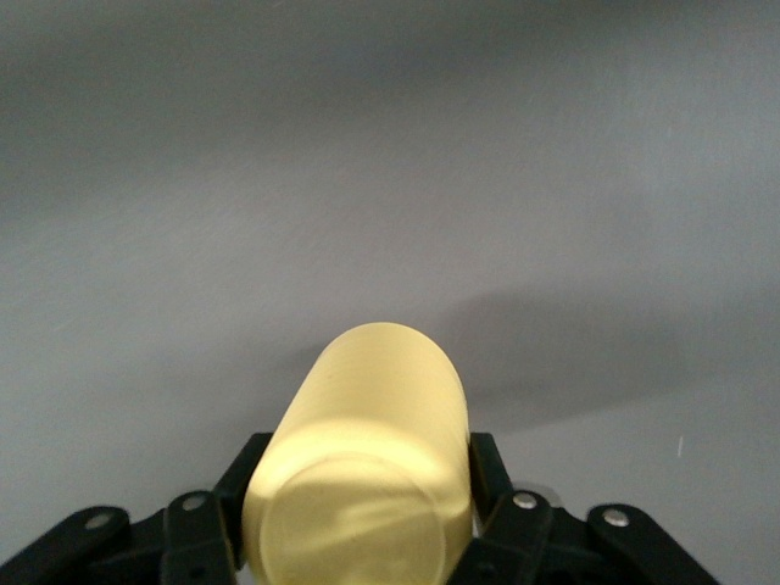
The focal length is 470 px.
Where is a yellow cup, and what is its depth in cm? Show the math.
Location: (358, 494)
Opposite edges: (265, 453), (467, 453)
Size in the image = 467 - 265 = 202 px
Real size ≈ 5.5 cm
Depth = focal length × real size / size in the image = 470 × 5.5 / 202 = 12.8 cm
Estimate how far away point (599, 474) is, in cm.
28.2
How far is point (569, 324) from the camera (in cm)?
26.7
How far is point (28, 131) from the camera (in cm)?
27.9
